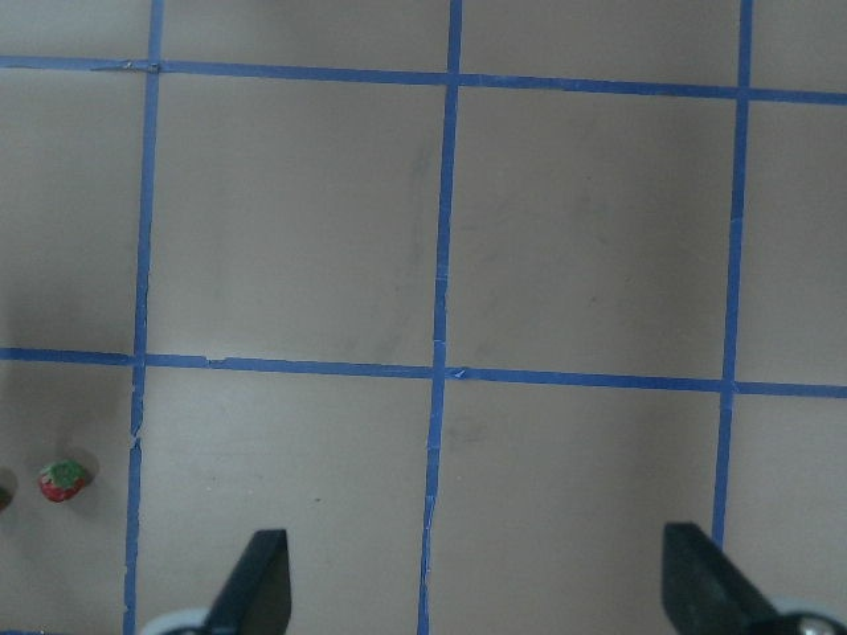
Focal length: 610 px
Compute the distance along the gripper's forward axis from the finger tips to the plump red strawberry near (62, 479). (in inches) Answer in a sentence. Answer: Looking down the gripper's axis, the fingertips are behind the plump red strawberry near (62, 479) by 12.0 inches.
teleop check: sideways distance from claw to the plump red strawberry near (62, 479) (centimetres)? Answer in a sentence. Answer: The arm's lateral step to align the jaws with the plump red strawberry near (62, 479) is 29.9 centimetres left.
